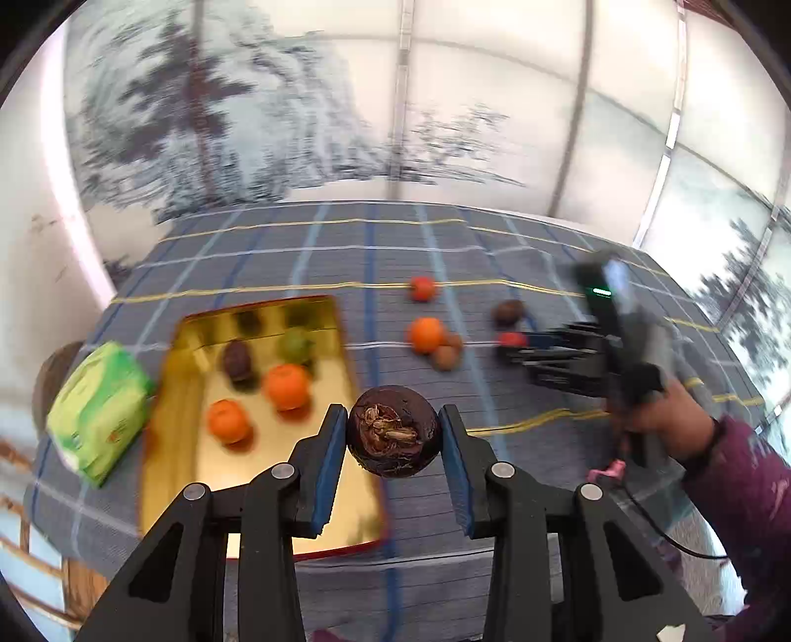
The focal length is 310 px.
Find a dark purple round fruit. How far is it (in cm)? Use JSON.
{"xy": [394, 433], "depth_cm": 10.4}
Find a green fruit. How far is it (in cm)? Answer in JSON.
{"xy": [295, 346], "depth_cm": 28.1}
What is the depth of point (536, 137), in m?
0.642
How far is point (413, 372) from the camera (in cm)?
30.7
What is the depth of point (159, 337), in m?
0.311
